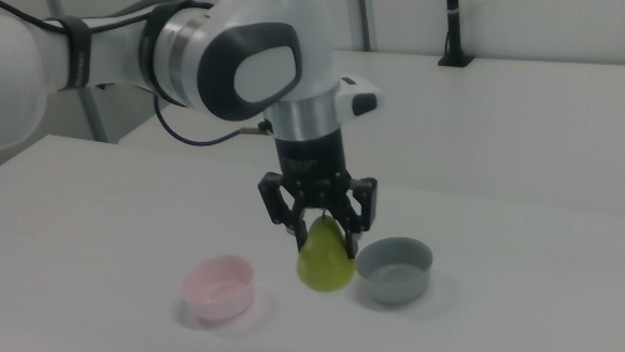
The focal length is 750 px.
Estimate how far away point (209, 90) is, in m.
0.679
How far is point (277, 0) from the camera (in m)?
0.702
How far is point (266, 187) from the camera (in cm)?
88.2
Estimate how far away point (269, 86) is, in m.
0.703
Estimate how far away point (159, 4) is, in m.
0.750
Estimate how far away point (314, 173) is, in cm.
82.1
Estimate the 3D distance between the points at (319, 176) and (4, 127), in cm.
35.3
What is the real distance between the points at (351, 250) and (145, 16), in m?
0.351
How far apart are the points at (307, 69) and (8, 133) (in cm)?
30.0
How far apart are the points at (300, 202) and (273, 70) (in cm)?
21.1
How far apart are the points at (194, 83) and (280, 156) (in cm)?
17.2
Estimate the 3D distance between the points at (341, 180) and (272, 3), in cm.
22.4
